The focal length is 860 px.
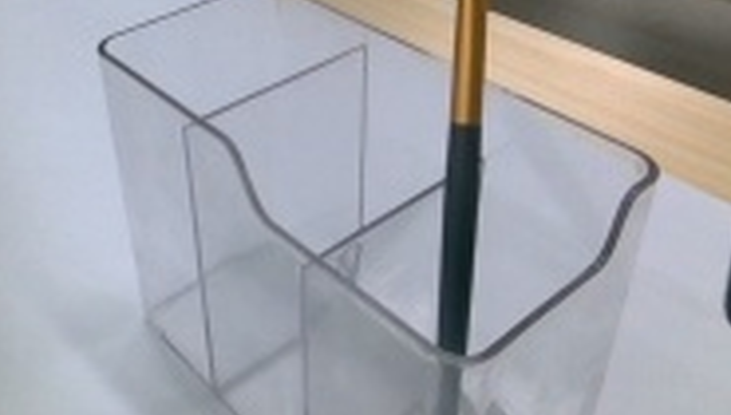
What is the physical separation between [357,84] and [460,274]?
60mm

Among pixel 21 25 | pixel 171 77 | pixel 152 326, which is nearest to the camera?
pixel 171 77

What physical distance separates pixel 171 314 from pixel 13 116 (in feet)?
0.54

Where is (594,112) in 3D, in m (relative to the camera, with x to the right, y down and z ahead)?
(0.105, -0.045, 0.416)

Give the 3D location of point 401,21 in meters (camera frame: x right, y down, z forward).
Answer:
(0.019, -0.106, 0.487)

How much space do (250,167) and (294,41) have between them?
0.05 metres

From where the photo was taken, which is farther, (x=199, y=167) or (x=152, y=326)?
(x=152, y=326)

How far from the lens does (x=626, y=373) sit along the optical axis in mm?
268

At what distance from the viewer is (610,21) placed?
71.90 inches

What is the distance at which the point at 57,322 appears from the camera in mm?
273

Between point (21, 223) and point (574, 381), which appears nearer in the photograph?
point (574, 381)

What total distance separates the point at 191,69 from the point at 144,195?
0.124 feet

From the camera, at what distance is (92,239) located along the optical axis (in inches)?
12.03

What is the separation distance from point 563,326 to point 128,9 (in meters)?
0.35

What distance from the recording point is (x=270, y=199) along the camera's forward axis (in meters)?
0.23

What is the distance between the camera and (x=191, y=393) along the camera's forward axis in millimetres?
255

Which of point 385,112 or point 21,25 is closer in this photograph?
point 385,112

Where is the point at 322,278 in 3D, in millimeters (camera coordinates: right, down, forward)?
(-9, 14, 176)

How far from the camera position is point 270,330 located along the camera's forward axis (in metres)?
0.20

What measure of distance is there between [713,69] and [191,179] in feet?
5.36

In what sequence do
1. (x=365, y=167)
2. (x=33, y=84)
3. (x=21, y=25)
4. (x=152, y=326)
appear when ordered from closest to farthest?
(x=365, y=167) < (x=152, y=326) < (x=33, y=84) < (x=21, y=25)

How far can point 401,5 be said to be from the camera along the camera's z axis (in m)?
0.50

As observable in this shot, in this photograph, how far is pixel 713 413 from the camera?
0.848 feet
